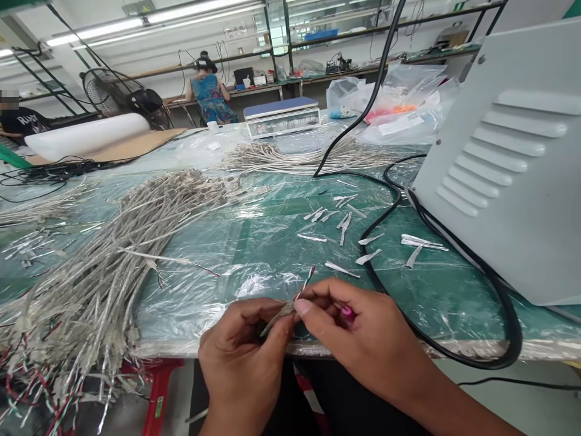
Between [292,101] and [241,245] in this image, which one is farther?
[292,101]

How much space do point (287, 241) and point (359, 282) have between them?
0.125 metres

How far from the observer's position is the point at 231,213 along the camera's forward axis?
0.388 m

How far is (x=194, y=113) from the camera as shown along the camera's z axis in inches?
115.55

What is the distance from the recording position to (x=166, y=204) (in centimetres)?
38.8

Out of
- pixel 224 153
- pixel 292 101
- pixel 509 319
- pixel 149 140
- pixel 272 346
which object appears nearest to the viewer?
pixel 272 346

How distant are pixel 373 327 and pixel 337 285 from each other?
0.044 m

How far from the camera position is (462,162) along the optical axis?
0.803ft

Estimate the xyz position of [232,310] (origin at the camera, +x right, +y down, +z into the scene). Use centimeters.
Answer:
(-4.8, 10.3, 15.4)

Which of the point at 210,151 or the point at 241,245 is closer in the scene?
the point at 241,245

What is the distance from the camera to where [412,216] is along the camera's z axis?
13.22 inches

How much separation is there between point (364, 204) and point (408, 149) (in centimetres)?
31.3

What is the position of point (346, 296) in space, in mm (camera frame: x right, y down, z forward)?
(46, 87, 164)

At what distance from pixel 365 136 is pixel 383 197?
0.372 meters

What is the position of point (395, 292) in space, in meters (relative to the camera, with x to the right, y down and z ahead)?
(0.118, 0.113, 0.227)

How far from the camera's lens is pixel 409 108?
2.272 ft

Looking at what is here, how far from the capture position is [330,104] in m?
0.792

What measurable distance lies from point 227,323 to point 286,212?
0.859 feet

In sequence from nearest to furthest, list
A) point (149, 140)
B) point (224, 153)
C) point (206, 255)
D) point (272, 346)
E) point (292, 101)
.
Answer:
point (272, 346) → point (206, 255) → point (224, 153) → point (292, 101) → point (149, 140)

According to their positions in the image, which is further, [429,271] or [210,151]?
[210,151]

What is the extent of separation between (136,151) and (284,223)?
36.69 inches

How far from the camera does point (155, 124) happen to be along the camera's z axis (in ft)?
3.980

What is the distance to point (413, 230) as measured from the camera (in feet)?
1.012
